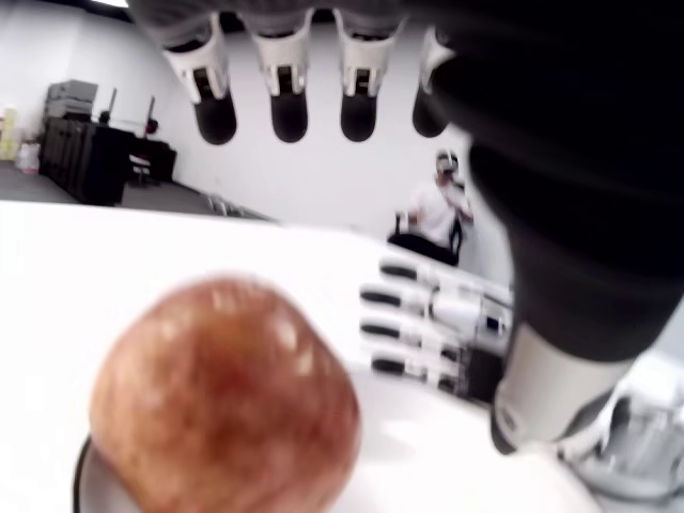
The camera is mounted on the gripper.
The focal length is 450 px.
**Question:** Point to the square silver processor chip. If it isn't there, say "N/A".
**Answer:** N/A

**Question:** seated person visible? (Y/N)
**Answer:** Y

